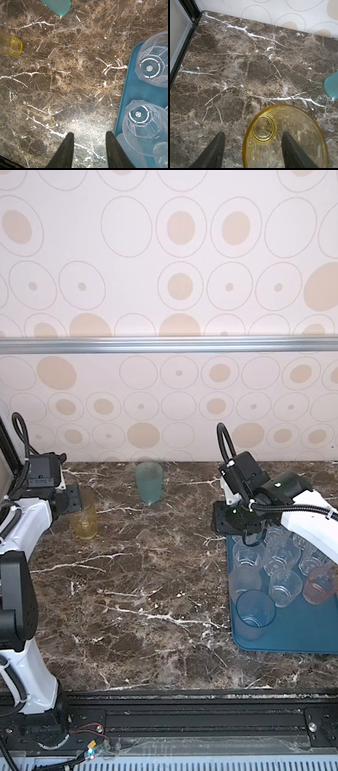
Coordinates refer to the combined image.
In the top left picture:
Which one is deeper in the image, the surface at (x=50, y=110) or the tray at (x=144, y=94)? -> the surface at (x=50, y=110)
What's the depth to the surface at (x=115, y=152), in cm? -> 6.7 centimetres
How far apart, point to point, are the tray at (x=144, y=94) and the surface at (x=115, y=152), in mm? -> 212 millimetres
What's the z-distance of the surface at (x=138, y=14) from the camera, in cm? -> 23.5 centimetres
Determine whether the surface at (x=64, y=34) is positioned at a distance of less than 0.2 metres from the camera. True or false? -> false
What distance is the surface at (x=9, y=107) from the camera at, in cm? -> 39.1 centimetres
